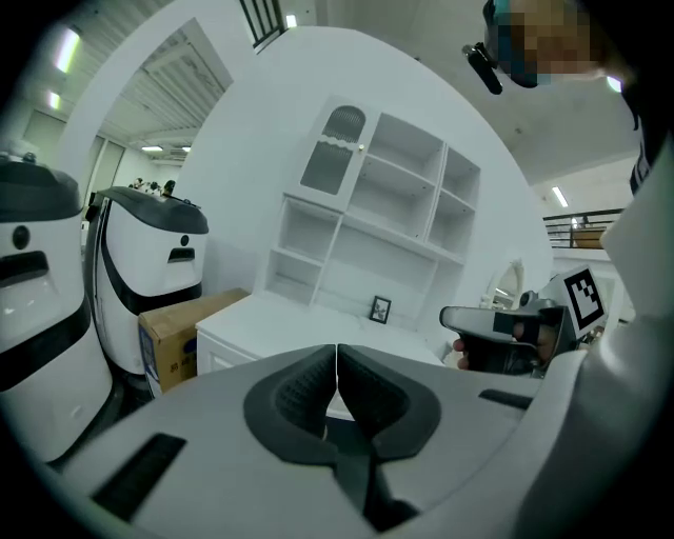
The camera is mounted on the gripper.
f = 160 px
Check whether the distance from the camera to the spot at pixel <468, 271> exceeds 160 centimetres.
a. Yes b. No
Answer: b
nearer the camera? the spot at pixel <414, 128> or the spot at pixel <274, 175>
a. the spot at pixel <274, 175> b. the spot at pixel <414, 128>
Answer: b
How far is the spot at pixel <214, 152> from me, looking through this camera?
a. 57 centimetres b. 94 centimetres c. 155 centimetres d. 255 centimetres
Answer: b
